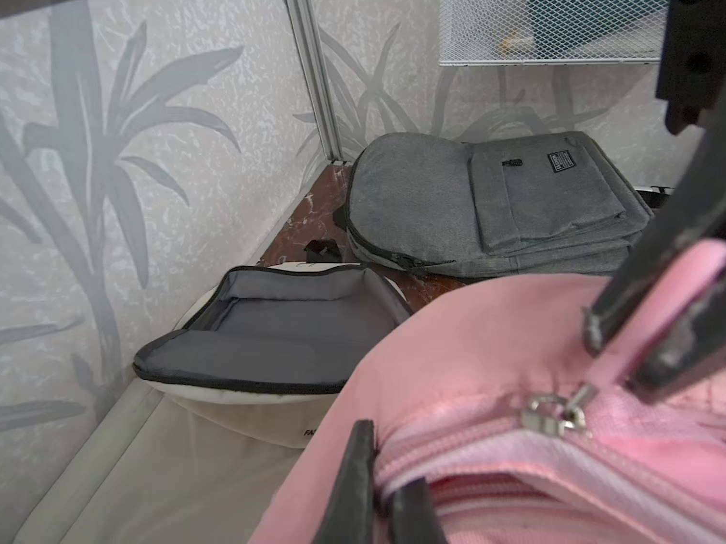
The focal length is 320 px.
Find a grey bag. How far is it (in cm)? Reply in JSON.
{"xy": [525, 204], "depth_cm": 50.8}
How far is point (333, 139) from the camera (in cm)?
74.9
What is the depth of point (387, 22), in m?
0.574
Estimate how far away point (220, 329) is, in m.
0.431
